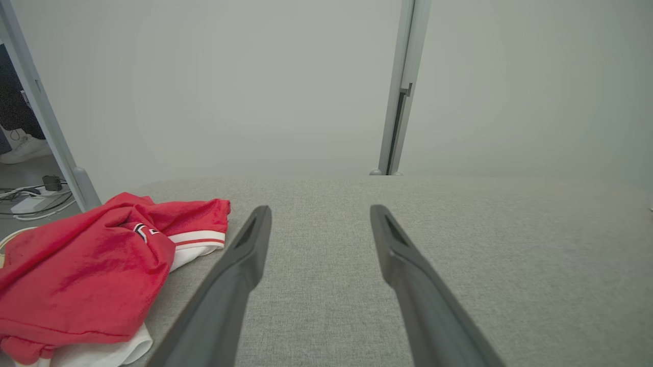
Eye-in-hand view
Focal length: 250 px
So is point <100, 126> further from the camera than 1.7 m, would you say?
No

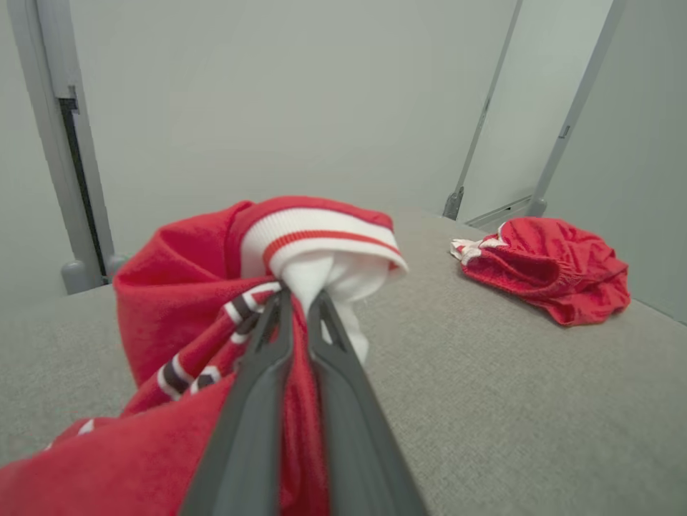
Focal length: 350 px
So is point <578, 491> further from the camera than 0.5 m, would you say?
No

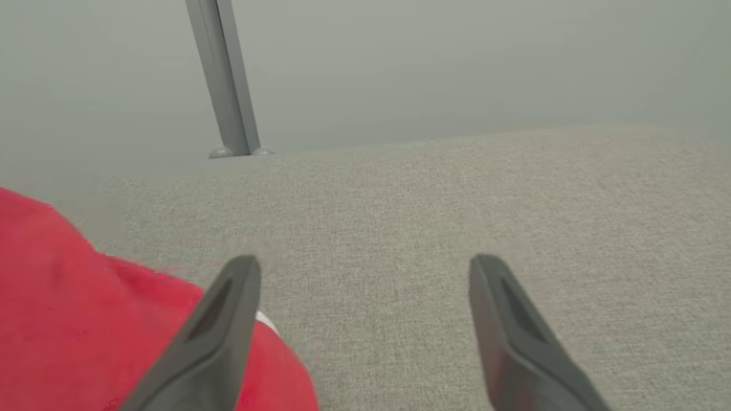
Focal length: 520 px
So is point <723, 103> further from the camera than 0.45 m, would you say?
Yes

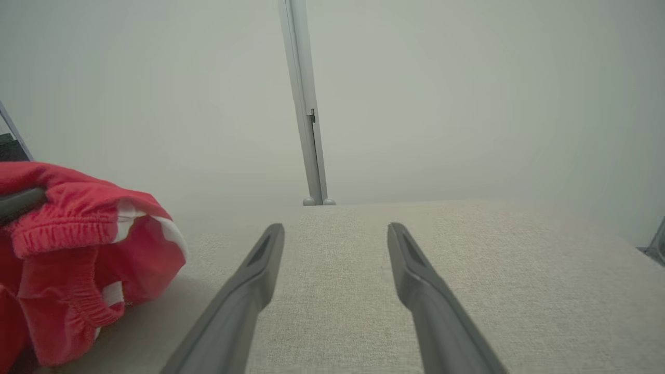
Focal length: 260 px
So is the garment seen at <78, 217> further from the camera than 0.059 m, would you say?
Yes

